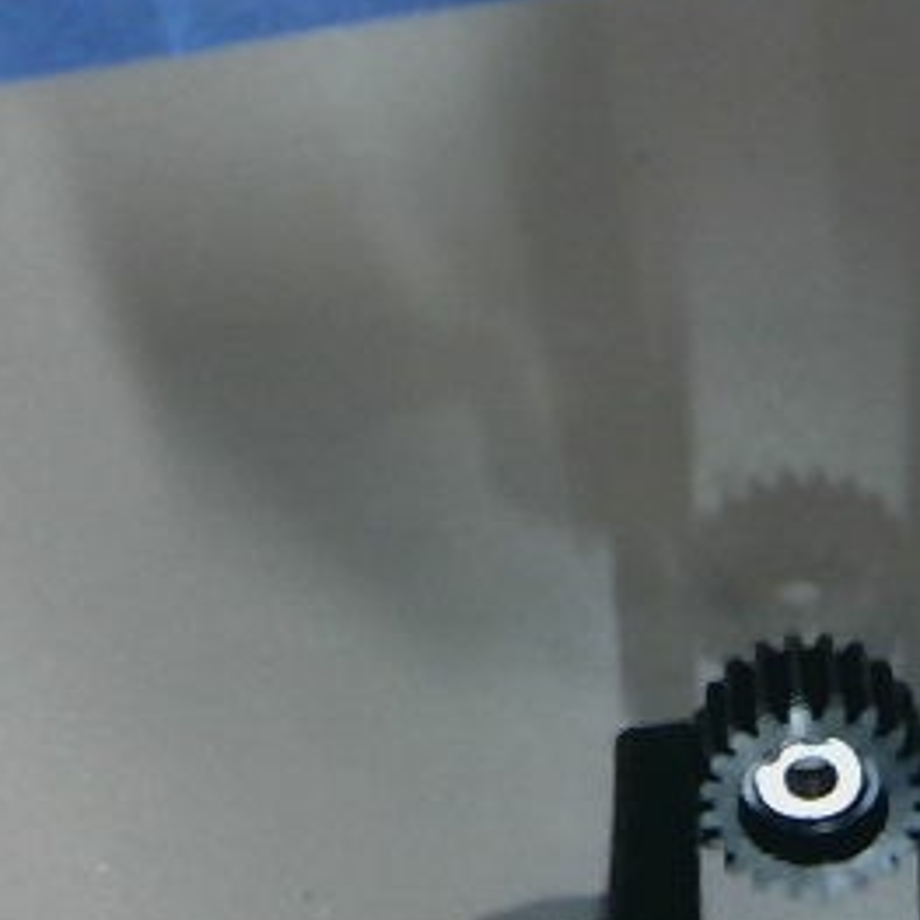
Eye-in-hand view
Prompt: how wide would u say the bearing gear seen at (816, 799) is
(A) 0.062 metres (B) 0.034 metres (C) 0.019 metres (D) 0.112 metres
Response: (C) 0.019 metres

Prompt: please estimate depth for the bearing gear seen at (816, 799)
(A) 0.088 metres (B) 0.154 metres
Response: (B) 0.154 metres

